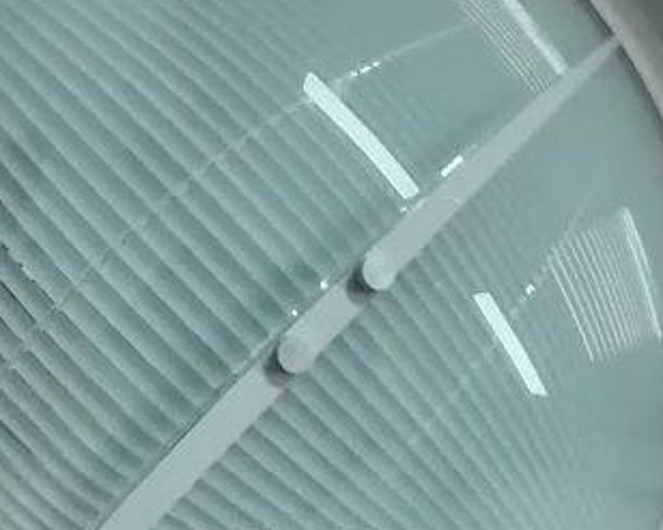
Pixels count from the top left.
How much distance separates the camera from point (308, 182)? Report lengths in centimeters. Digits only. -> 33.9
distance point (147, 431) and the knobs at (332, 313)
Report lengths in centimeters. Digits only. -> 19.7
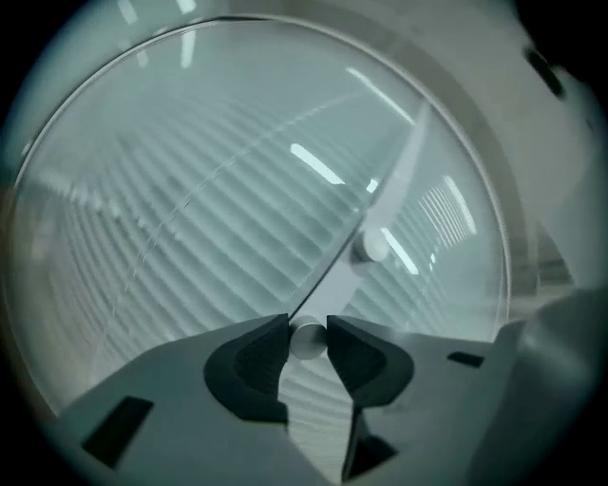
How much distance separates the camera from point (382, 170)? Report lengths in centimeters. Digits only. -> 21.6
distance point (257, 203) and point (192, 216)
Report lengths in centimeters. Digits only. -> 7.6
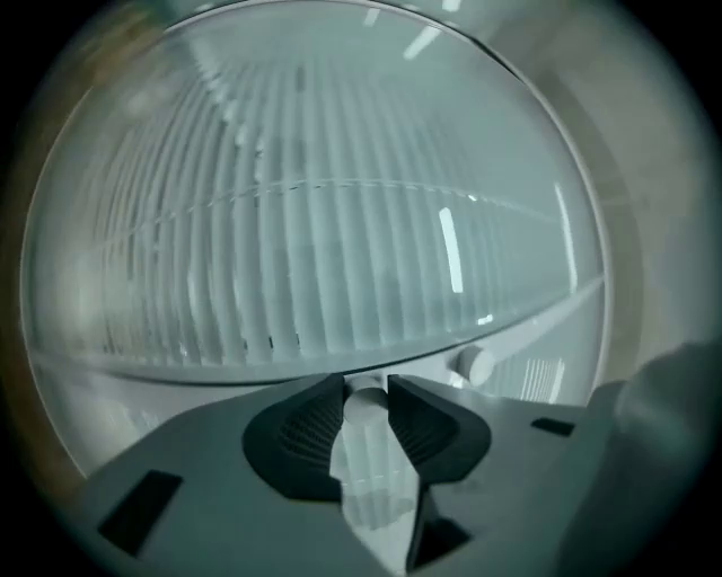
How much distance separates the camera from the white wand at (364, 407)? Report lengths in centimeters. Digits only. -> 9.5
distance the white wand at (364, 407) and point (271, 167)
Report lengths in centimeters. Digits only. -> 21.1
